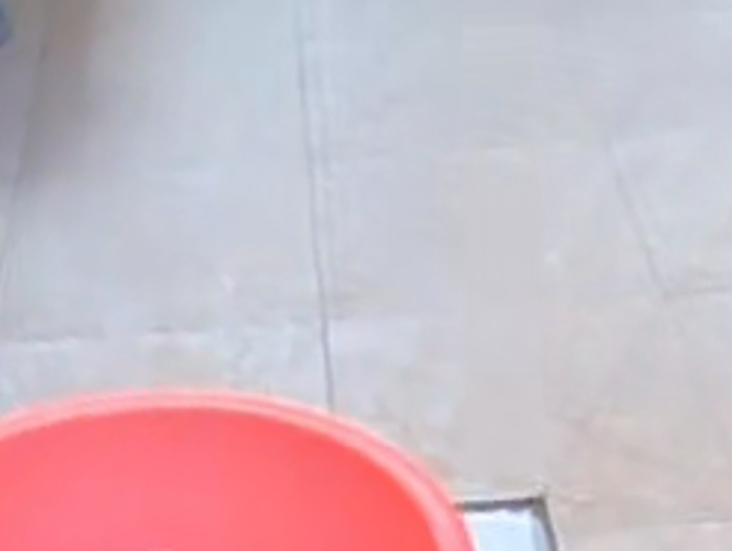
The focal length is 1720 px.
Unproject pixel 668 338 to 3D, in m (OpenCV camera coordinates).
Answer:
(0.252, 0.053, 1.450)

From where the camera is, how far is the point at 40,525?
903mm

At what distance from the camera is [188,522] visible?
2.980ft

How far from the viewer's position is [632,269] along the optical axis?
1.50 meters

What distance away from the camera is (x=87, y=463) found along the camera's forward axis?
89.0 centimetres

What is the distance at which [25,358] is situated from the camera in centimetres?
145.9

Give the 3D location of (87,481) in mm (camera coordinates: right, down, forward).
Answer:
(-146, 108, 894)

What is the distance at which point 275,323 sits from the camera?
1.44 meters

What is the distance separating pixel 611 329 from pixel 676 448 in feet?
0.43

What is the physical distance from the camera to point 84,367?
1463 mm

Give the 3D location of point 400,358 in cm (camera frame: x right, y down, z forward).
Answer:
(2.7, 6.8, 139.6)

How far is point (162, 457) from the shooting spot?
2.921ft

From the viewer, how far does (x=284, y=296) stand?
143.7cm
